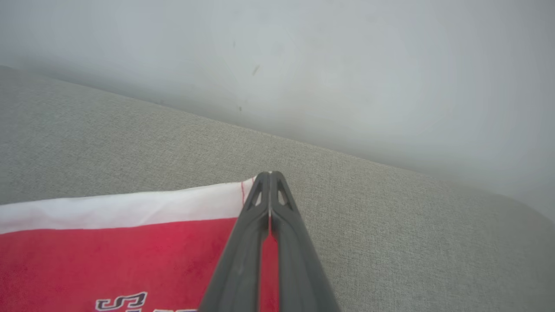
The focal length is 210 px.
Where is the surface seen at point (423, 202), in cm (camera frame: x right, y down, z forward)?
(14.9, 3.0, 21.2)

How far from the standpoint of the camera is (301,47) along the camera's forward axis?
0.940 ft

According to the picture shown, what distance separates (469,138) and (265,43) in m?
0.35

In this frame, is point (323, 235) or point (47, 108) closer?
point (323, 235)

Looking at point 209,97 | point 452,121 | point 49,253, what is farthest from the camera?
point 209,97

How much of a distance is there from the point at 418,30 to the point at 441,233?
22.3 centimetres

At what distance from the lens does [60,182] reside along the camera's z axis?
0.19m

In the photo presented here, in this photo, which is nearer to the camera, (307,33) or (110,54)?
(307,33)

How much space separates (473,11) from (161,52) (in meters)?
0.42

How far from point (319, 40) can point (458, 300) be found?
12.12 inches

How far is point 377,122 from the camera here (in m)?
0.35

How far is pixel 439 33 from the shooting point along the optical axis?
0.23 m

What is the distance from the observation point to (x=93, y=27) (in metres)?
0.34

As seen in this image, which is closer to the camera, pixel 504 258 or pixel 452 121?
pixel 504 258

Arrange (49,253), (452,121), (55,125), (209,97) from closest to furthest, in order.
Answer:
1. (49,253)
2. (55,125)
3. (452,121)
4. (209,97)

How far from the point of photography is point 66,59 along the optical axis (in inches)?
15.97

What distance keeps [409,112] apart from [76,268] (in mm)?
425

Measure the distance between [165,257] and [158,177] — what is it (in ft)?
0.24

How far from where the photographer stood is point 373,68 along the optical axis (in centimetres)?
28.3

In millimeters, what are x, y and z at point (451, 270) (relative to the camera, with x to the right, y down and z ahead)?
(148, 83, 174)

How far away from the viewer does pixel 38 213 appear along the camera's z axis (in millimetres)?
172

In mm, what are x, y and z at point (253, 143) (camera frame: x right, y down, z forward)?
(-25, -32, 237)

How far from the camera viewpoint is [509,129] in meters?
0.30
